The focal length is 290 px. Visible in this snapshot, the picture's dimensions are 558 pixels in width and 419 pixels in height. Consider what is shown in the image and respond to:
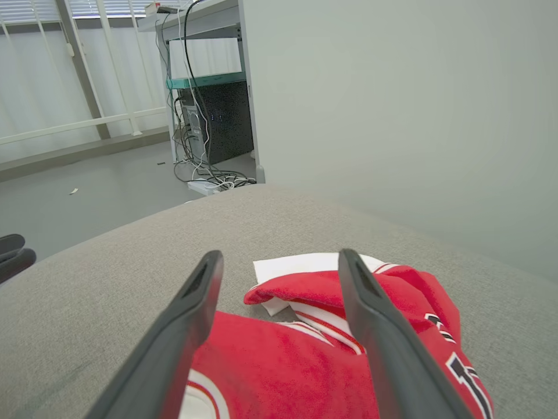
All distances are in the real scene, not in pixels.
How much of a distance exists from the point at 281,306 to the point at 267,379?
0.367 ft

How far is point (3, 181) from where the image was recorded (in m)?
1.890

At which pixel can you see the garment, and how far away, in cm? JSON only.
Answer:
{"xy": [312, 361], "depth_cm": 14.2}

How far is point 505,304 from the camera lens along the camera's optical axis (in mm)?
256

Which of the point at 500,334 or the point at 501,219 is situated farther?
the point at 501,219

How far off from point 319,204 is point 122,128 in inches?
94.54

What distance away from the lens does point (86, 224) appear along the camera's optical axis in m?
1.332

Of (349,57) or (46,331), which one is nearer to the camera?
(46,331)

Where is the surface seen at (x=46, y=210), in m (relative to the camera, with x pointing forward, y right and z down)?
(1.483, -1.226, 0.003)

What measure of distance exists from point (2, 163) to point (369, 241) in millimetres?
2530

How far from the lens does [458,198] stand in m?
0.588

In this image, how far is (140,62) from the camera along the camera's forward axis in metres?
2.326

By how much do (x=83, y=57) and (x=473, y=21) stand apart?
2429 millimetres

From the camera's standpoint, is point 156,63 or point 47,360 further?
point 156,63

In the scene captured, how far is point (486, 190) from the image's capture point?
54.4 cm

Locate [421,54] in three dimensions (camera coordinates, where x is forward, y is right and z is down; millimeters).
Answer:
(561, 268, -292)

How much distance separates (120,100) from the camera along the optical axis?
229.8cm

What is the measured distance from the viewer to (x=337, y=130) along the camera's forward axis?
0.764 m
